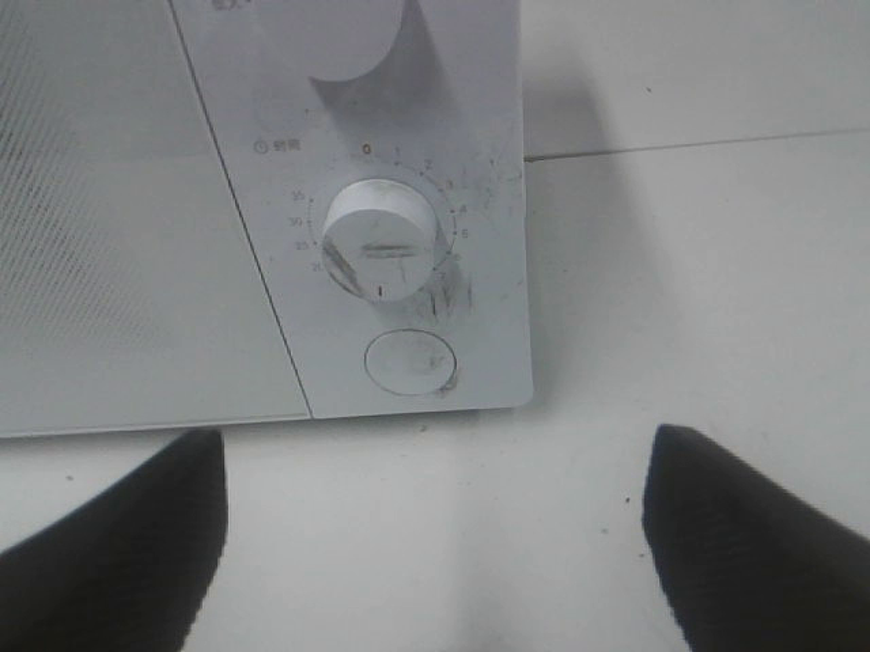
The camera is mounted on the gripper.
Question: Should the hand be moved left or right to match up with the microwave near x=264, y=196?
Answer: My answer: left.

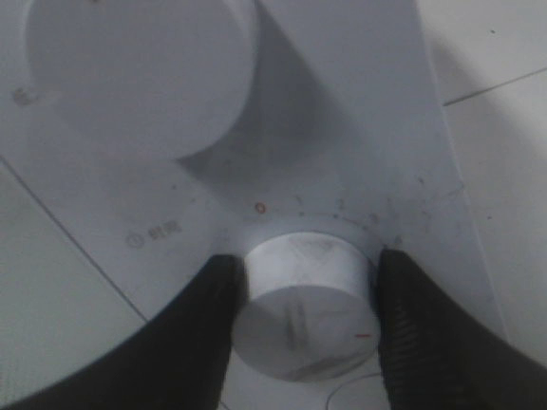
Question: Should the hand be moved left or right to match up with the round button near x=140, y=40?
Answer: My answer: left.

